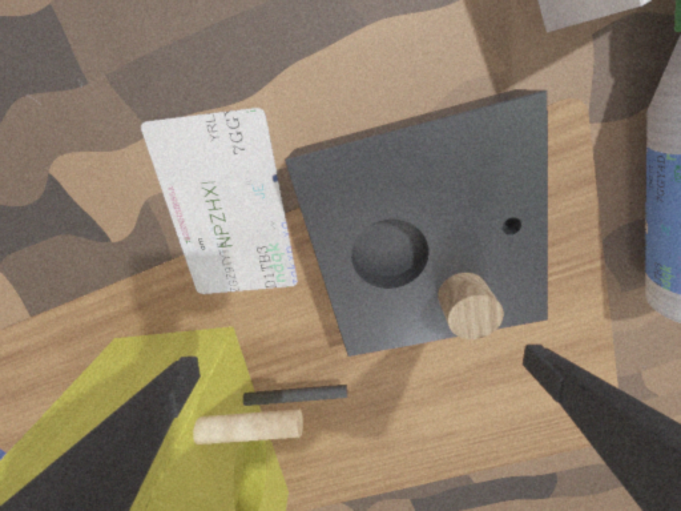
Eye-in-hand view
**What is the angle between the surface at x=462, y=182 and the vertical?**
90 deg

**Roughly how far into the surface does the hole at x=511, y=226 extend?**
7 millimetres

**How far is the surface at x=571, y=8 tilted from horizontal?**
90 deg

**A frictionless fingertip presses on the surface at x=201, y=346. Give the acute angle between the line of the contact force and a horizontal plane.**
0 deg

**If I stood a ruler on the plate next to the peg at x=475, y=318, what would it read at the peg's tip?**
18 millimetres

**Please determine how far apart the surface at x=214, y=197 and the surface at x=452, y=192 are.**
105 millimetres

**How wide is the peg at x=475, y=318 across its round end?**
21 millimetres

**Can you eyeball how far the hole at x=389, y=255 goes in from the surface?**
11 millimetres

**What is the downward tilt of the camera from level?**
64 deg

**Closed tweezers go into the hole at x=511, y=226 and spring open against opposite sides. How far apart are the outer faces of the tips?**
7 millimetres

